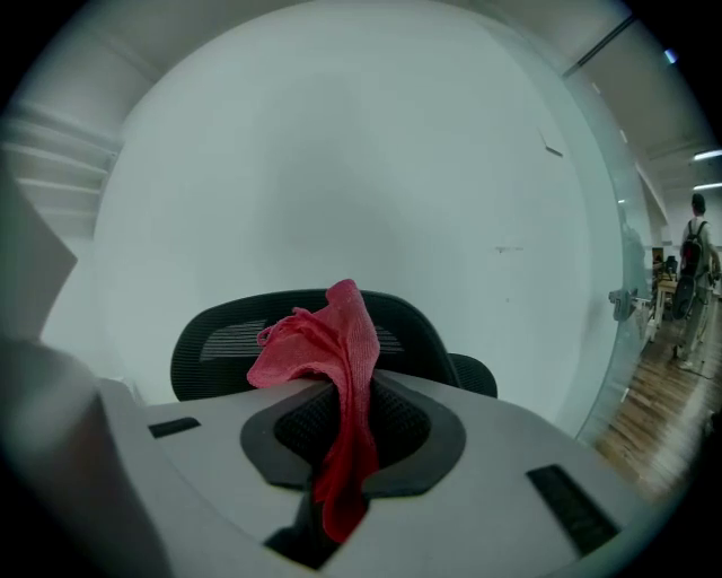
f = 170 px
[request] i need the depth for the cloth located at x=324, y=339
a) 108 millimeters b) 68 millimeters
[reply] a
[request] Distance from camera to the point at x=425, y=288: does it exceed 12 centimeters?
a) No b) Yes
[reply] b
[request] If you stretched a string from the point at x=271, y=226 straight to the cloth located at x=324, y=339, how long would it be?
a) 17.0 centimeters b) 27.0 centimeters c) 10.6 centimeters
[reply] b
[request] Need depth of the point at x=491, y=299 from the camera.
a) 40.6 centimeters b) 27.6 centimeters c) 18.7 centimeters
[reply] b
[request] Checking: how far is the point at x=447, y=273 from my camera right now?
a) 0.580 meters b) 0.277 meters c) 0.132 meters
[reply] b
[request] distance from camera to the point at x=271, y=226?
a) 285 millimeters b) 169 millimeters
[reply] a
